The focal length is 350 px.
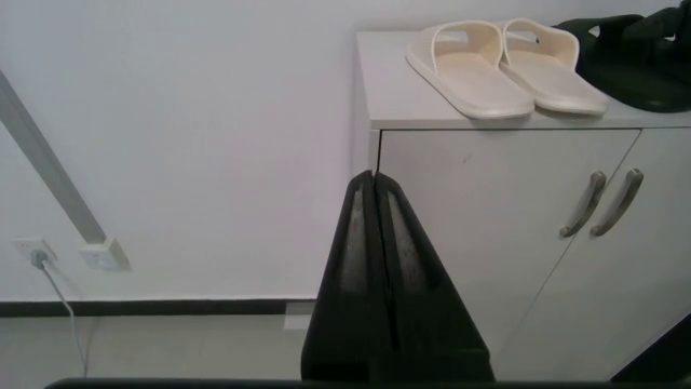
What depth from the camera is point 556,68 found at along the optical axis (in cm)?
31.5

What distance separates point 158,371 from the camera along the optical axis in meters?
0.759

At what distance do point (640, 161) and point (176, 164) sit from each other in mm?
602

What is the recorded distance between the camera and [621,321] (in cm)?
49.4

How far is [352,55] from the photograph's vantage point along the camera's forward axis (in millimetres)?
480

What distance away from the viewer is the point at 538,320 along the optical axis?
1.586 ft

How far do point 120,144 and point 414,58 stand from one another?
1.553ft

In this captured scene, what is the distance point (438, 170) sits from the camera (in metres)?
0.296

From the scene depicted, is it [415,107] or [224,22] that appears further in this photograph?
[224,22]

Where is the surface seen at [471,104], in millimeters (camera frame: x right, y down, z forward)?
(94, -70, 261)

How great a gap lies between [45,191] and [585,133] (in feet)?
2.554

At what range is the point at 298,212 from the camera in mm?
656

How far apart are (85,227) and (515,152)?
2.364ft

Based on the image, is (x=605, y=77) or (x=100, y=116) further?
(x=100, y=116)

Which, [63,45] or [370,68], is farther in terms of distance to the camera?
[63,45]

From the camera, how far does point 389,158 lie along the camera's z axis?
0.932 feet

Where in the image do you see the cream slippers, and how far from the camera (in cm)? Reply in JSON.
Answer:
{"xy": [507, 65], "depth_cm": 31.6}

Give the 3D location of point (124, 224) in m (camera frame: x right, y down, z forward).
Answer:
(-0.412, 0.047, 0.663)
